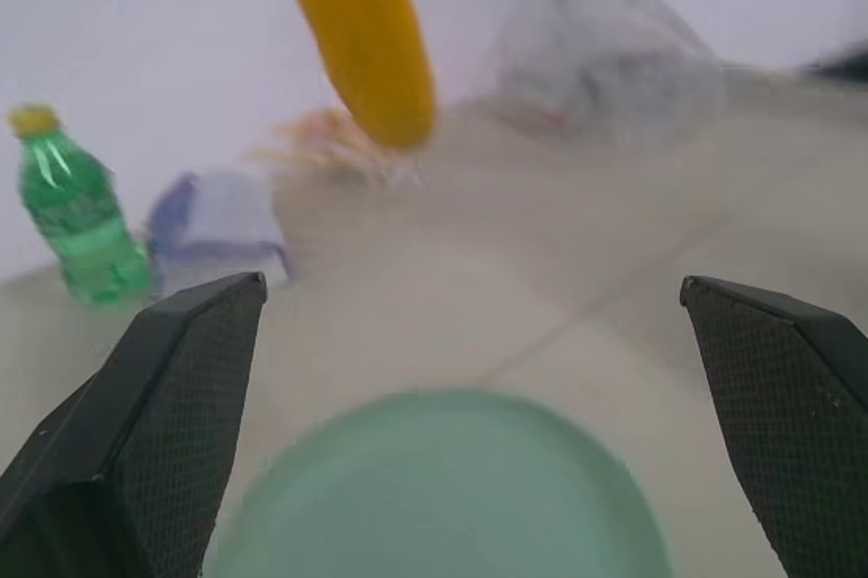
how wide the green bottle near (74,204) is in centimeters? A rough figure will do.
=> 7 cm
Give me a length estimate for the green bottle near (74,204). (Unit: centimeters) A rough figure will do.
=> 17 cm
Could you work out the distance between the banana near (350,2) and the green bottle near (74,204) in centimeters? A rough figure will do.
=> 38 cm
